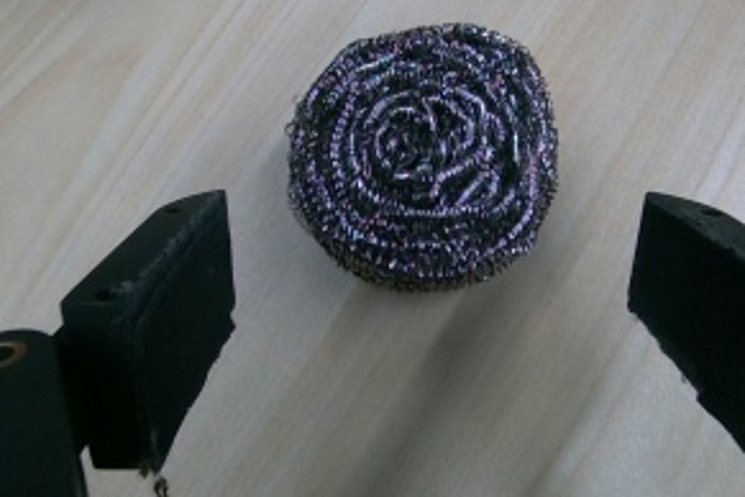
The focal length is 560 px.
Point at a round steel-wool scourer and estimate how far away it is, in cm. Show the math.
Pixel: (423, 134)
Endpoints: (290, 156), (554, 156)
Size in pixels = 554 − 290 = 264 px
Actual size ≈ 5.3 cm
Distance from the camera = focal length × actual size / size in pixels = 560 × 5.3 / 264 = 11.2 cm
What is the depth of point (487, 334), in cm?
13.5
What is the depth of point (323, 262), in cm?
14.3
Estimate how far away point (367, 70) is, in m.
0.115
